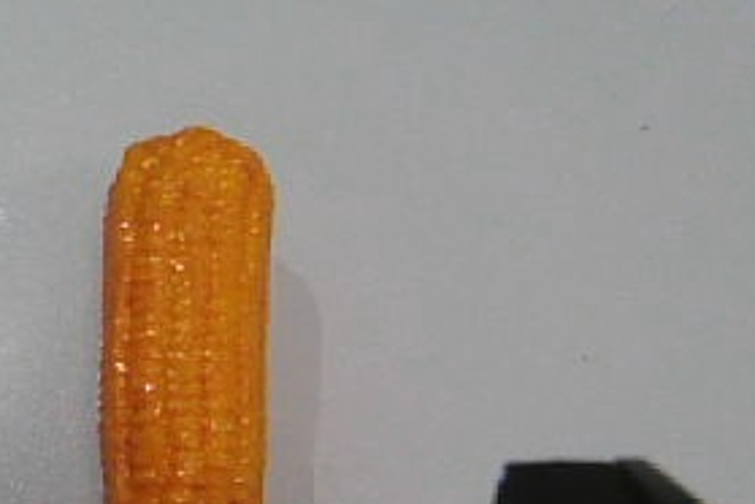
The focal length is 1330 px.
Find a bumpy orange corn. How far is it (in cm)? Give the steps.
Pixel: (190, 199)
Edge pixels: (100, 383), (263, 388)
Apparent size = √((263 - 100)² + (388 - 383)²) = 163 px
Actual size ≈ 3.9 cm
Depth = focal length · actual size / apparent size = 1330 · 3.9 / 163 = 31.8 cm
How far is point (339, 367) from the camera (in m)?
0.36
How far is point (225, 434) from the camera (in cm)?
31.0
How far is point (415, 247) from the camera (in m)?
0.38
